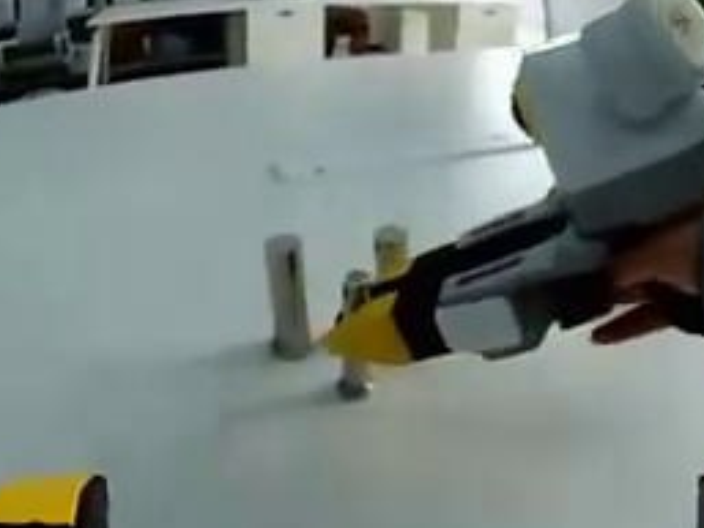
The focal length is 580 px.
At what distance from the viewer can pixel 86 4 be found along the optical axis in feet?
13.885

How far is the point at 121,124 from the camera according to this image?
723mm

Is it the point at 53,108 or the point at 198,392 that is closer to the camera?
the point at 198,392

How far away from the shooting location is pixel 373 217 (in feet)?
1.513

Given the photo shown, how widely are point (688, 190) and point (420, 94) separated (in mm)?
711

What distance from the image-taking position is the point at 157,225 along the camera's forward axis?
1.476ft

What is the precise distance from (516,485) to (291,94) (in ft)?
2.360

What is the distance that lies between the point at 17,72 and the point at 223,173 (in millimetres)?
4356

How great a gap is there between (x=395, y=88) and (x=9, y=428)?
75.1 centimetres

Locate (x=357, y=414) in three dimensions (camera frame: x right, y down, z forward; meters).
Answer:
(0.002, 0.072, 0.271)

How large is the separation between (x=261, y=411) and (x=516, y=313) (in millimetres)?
135

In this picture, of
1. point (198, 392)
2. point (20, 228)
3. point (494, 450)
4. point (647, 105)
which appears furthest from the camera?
point (20, 228)

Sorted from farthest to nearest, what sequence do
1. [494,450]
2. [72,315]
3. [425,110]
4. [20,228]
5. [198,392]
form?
[425,110], [20,228], [72,315], [198,392], [494,450]

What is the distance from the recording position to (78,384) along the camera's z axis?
0.933ft

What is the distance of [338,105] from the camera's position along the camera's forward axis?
77.5 cm

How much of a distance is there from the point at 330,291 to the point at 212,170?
0.250 meters

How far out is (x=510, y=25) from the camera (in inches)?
126.45

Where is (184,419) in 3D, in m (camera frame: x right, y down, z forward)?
(-0.081, 0.076, 0.266)

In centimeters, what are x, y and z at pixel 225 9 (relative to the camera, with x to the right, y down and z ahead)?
(-66.6, -130.2, 274.6)

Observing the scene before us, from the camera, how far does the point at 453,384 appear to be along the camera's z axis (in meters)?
0.287

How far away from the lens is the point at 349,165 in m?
0.565

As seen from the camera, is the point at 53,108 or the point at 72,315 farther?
the point at 53,108

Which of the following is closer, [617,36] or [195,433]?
[617,36]
